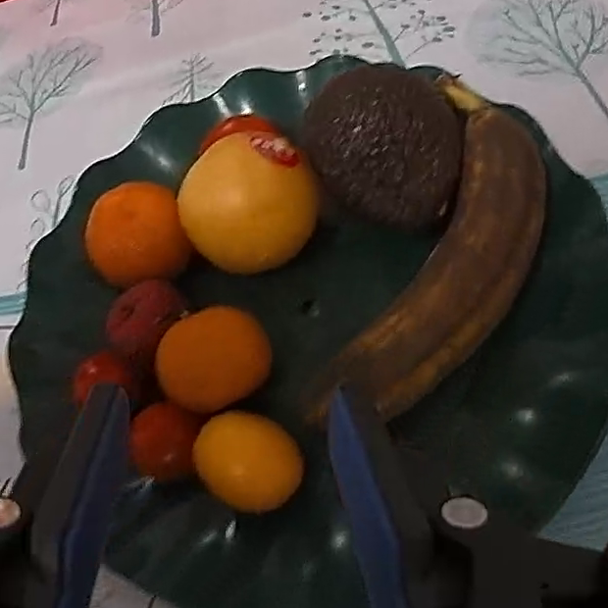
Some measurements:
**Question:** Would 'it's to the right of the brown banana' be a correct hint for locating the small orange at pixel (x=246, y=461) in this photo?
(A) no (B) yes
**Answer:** A

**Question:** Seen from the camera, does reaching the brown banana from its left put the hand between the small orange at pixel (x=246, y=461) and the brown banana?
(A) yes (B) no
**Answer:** A

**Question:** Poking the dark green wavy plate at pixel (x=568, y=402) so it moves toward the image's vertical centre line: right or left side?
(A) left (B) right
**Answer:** B

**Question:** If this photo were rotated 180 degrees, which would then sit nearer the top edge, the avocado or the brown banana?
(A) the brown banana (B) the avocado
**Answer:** A

